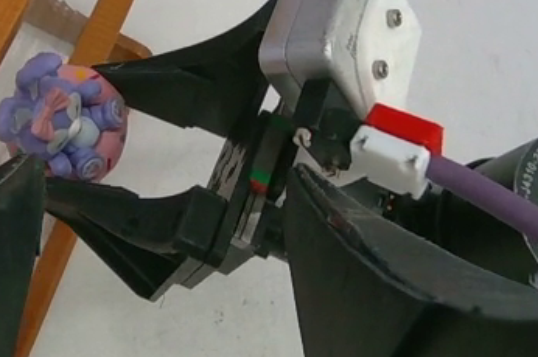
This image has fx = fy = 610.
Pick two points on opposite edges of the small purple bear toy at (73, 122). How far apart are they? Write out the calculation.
Real size: about 6.0 cm
Endpoints: (16, 91), (122, 150)
Size in the image = sqrt((122 - 16)^2 + (150 - 91)^2) = 121 px
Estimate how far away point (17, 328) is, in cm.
13.1
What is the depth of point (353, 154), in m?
0.168
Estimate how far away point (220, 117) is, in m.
0.304
